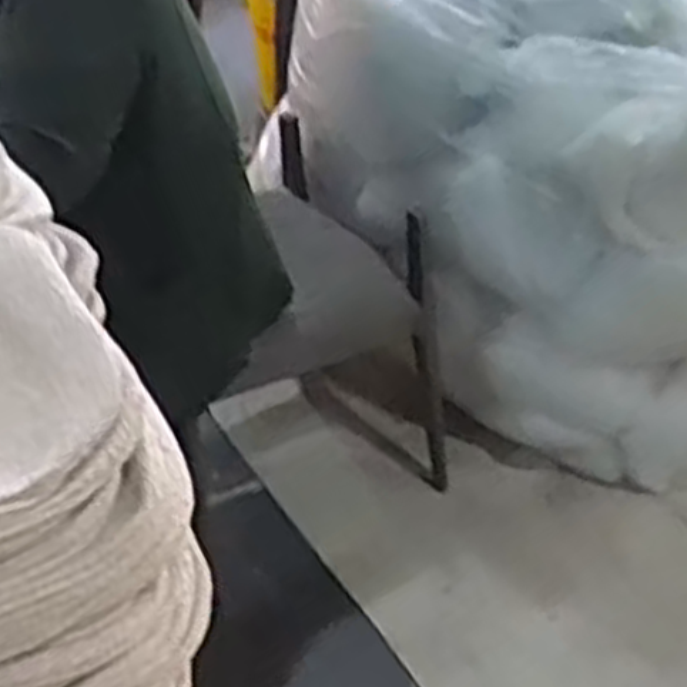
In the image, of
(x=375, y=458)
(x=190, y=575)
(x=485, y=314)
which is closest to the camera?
(x=190, y=575)

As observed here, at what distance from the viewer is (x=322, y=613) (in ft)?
5.834

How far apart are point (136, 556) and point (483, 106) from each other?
44.69 inches

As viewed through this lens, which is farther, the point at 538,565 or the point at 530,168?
the point at 538,565

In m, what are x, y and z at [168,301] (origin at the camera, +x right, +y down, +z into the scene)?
(-0.221, -0.053, 1.442)

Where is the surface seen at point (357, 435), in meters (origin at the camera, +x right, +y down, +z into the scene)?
(0.027, 0.169, 2.018)

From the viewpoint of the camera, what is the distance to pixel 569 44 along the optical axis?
4.913ft

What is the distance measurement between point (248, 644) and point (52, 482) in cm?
121.5

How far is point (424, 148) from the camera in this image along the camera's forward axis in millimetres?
1663

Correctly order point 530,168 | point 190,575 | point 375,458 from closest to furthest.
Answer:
point 190,575, point 530,168, point 375,458

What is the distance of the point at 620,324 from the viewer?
1.750 metres

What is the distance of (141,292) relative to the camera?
1426 mm

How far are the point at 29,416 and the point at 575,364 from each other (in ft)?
4.431

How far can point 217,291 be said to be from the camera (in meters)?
1.485

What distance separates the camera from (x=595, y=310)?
173.7 cm

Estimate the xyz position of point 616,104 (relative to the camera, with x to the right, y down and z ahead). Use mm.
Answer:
(375, -326, 1506)

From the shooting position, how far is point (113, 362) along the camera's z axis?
60.9cm

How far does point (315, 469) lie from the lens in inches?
77.61

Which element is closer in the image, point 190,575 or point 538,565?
point 190,575

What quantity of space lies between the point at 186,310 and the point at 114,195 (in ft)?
0.574

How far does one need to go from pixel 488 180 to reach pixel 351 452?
59.9 cm

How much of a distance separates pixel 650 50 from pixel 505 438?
2.575 ft
